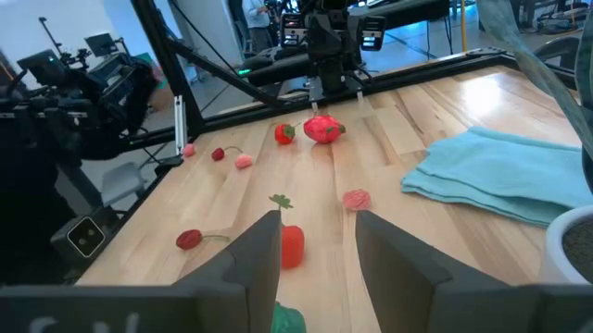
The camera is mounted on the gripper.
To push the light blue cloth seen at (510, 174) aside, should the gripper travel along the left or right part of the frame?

right

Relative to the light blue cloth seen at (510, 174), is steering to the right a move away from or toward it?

toward

